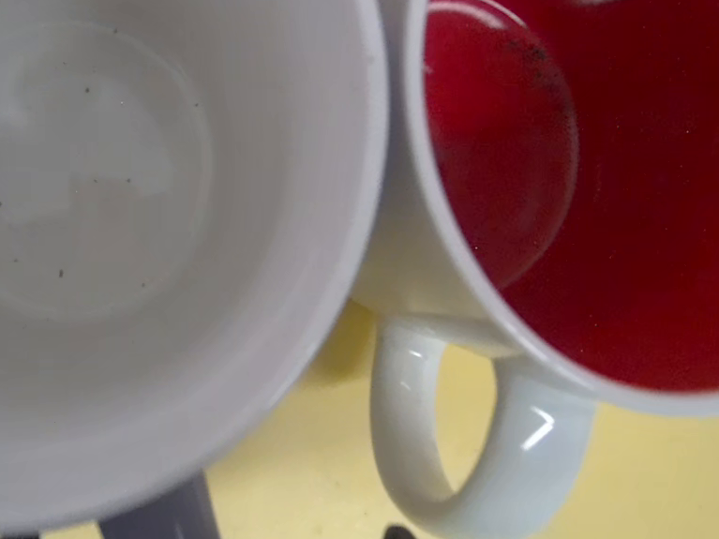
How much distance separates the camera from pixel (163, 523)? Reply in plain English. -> Pixel (163, 523) is at a depth of 8.0 cm.
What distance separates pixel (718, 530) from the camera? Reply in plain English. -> The range from the camera to pixel (718, 530) is 20.7 cm.
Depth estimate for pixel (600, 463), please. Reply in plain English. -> The distance from the camera to pixel (600, 463) is 19.3 cm.
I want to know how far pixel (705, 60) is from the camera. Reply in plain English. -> The image puts pixel (705, 60) at a depth of 13.5 cm.
